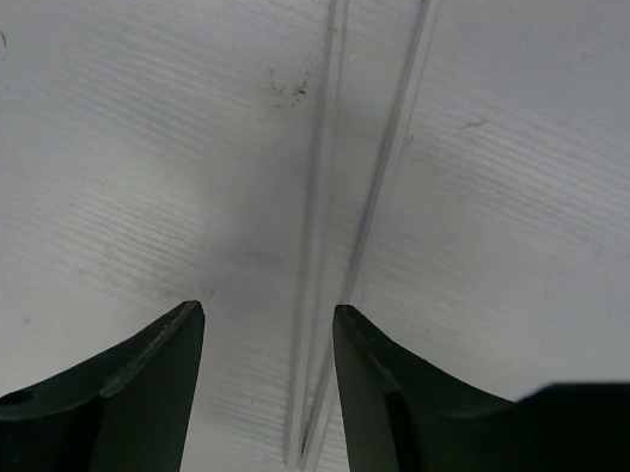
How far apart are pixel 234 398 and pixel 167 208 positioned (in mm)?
87

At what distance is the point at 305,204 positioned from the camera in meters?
0.166

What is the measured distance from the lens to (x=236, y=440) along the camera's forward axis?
0.204 meters

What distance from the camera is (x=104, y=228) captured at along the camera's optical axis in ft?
0.538

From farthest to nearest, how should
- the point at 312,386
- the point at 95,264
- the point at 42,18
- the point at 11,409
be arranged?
the point at 312,386
the point at 95,264
the point at 42,18
the point at 11,409

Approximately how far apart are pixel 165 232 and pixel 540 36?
0.139m

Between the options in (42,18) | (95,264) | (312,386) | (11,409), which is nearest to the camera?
(11,409)

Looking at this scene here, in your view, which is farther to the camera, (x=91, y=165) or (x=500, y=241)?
(x=500, y=241)

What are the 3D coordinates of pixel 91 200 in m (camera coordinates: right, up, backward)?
(-0.079, 0.013, -0.160)

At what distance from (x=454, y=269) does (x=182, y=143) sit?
109mm

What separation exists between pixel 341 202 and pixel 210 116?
53 mm

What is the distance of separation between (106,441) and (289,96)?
0.116 meters

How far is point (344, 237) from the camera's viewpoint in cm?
17.1

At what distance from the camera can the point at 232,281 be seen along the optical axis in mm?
175

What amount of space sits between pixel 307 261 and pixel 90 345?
0.095 m

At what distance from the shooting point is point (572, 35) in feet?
0.499

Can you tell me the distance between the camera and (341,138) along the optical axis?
0.158m

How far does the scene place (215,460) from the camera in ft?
0.681

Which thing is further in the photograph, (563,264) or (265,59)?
(563,264)

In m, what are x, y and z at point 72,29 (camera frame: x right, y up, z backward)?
(-0.074, 0.064, -0.141)

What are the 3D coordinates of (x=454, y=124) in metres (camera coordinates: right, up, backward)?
(0.046, 0.037, -0.160)

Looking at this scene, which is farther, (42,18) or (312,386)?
(312,386)

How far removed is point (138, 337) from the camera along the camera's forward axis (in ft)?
0.348
